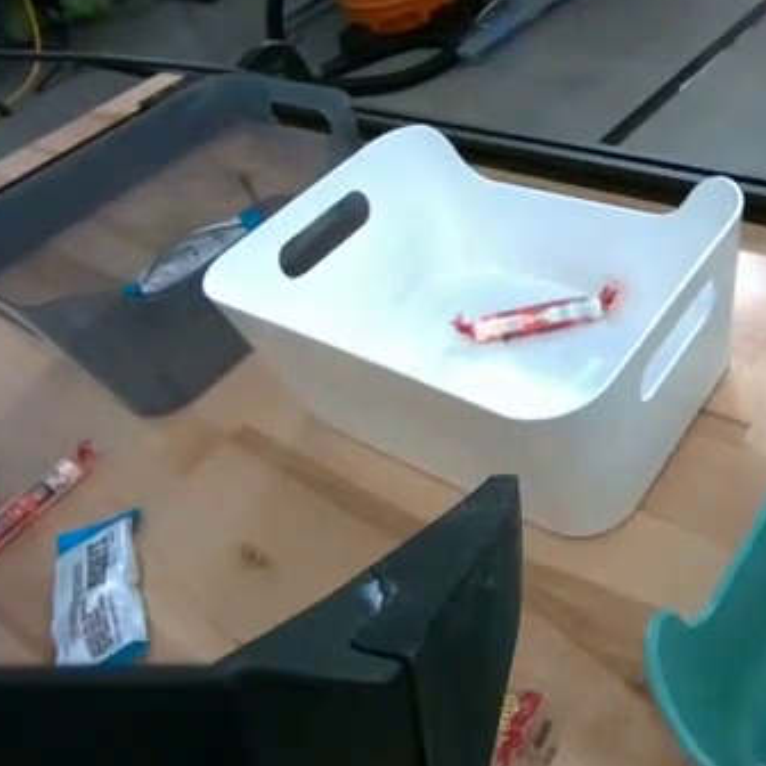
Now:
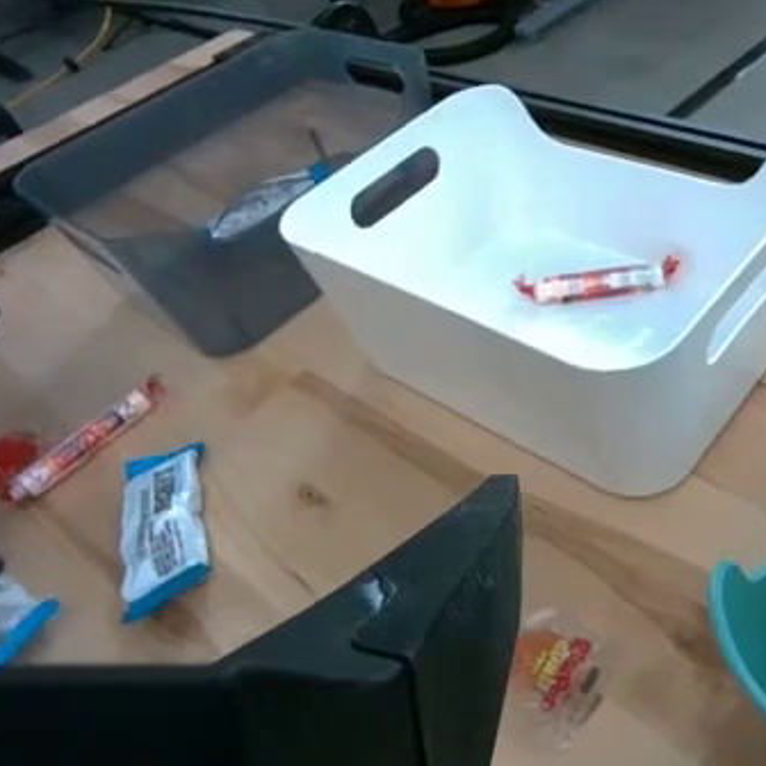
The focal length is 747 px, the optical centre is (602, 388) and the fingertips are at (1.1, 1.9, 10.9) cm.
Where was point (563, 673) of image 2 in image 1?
[514, 729]
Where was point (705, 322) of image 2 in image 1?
[636, 361]
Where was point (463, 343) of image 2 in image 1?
[399, 394]
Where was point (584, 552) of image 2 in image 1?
[535, 598]
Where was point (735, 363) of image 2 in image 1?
[673, 395]
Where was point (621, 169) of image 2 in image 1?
[552, 203]
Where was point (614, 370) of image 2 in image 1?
[547, 418]
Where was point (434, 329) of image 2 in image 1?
[367, 381]
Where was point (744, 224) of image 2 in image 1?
[674, 254]
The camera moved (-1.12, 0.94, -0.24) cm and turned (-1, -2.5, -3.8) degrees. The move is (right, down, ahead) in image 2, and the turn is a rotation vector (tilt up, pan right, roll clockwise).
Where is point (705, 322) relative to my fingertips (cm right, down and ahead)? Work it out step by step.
In image 1: (636, 361)
Lens distortion: small
Corrected for the turn = (636, 361) rotated by (1, 2.5, 3.8) degrees = (671, 351)
Shift in x = 671 - 705 = -34 px
Pixels from centre = 671 - 602 = 69 px
Depth = (focal length · move right - pixels from centre · move ahead) / shift = (747 · (-1.12) - 69 · (-0.24)) / (-34) = (-836.64 - (-16.56)) / (-34) = -820.08 / (-34) = 24.1 cm
Right of the camera = (x - centre x) · depth / focal length = (705 - 602) · 24.1 / 747 = 3.3 cm
Down from the camera = (y - centre y) · depth / focal length = (322 - 388) · 24.1 / 747 = -2.1 cm
From the fingertips = (right, down, depth) - fingertips = (3.3, -2.1, 24.1) - (1.1, 1.9, 10.9) = (2.2, -4.0, 13.2) cm
Would closing now pinch that exact spot? no
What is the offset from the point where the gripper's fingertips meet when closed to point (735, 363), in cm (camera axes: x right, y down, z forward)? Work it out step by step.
In image 1: (673, 395)
Lens distortion: small
Corrected for the turn = (673, 395) rotated by (1, 2.5, 3.8) degrees = (706, 388)
Shift in x = 706 - 735 = -29 px
Pixels from centre = 706 - 602 = 104 px
Depth = (focal length · move right - pixels from centre · move ahead) / shift = (747 · (-1.12) - 104 · (-0.24)) / (-29) = (-836.64 - (-24.96)) / (-29) = -811.68 / (-29) = 28.0 cm
Right of the camera = (x - centre x) · depth / focal length = (735 - 602) · 28.0 / 747 = 5.0 cm
Down from the camera = (y - centre y) · depth / focal length = (363 - 388) · 28.0 / 747 = -0.9 cm
From the fingertips = (right, down, depth) - fingertips = (5.0, -0.9, 28.0) - (1.1, 1.9, 10.9) = (3.9, -2.8, 17.1) cm
Would closing now pinch that exact spot? no
